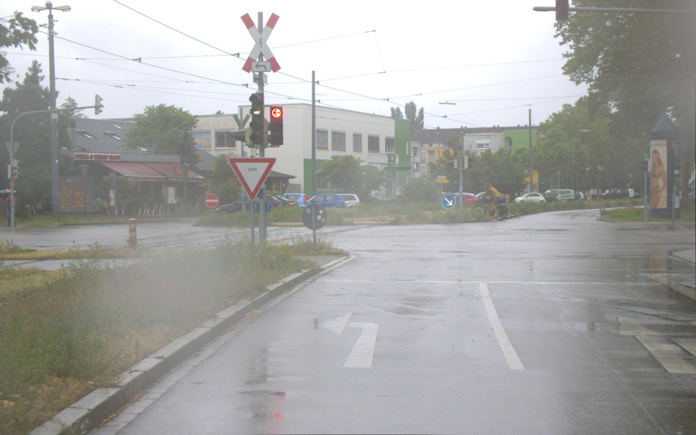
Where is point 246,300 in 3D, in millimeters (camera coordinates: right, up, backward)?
(-1294, -1136, -16231)

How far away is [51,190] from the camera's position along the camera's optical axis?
71.7m

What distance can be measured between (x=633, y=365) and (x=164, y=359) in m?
4.18

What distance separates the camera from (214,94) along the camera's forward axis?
21067 mm

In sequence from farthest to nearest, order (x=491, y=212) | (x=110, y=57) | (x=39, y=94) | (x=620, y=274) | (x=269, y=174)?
(x=39, y=94) → (x=491, y=212) → (x=110, y=57) → (x=620, y=274) → (x=269, y=174)

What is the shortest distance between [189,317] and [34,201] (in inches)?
2327

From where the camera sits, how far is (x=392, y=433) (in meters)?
8.03

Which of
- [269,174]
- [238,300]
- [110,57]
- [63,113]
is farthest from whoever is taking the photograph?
[63,113]

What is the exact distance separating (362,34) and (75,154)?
172 ft

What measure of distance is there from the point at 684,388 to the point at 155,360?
14.4 ft

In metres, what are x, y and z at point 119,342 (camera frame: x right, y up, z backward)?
(-2.07, -1.17, -11.37)

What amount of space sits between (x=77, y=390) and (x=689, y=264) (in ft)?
64.9

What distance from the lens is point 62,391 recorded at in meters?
8.31

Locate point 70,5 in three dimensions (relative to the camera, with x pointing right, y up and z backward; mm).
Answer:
(-13557, 10164, -61256)

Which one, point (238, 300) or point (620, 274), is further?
point (620, 274)

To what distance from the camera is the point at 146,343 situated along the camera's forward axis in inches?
424

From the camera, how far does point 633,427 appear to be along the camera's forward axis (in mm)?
8328

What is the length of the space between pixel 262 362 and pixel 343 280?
199cm

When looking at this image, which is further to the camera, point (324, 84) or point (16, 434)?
point (324, 84)

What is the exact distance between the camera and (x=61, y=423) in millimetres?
7373

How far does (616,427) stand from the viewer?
8.20 meters

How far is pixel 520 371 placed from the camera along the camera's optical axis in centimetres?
1080
